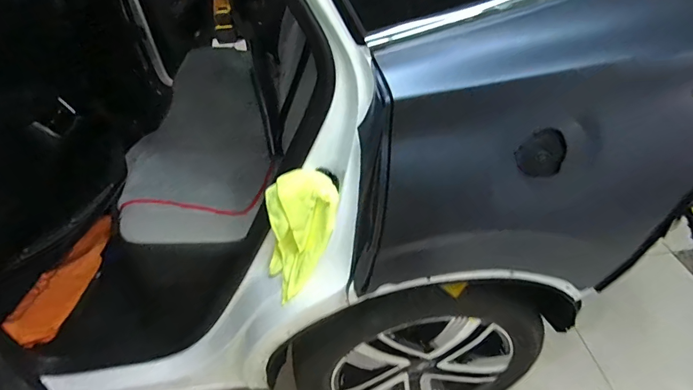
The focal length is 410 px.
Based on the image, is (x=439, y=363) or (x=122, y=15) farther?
(x=122, y=15)

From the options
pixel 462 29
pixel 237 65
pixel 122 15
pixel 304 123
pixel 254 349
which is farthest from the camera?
pixel 122 15

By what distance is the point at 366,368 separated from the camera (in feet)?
3.610

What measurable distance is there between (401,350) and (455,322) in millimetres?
161

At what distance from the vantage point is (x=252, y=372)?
1.092m

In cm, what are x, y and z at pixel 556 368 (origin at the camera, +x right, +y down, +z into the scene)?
(75.5, 62.4, 146.2)

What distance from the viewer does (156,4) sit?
2.393 m

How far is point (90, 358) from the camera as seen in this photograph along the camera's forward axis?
51.18 inches

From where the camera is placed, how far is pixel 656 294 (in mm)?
1653

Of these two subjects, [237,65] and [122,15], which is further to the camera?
[122,15]

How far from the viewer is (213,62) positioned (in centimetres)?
184.0

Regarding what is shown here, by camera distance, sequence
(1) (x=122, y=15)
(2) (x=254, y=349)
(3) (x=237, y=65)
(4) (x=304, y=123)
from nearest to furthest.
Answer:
(4) (x=304, y=123) < (2) (x=254, y=349) < (3) (x=237, y=65) < (1) (x=122, y=15)

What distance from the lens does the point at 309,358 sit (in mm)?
1190

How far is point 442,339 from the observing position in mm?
1114

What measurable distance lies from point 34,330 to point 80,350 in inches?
5.67

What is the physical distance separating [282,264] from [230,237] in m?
0.251

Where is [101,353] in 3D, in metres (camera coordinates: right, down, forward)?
(-0.795, 0.514, 1.318)

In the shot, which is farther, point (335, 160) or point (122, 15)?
point (122, 15)

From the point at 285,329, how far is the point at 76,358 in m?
0.831

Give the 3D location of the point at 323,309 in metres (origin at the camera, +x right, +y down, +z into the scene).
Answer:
(-0.049, 0.239, 0.849)

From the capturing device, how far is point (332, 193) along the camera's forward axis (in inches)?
30.20

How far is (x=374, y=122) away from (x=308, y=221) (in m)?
0.246

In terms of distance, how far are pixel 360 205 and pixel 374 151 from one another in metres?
0.106
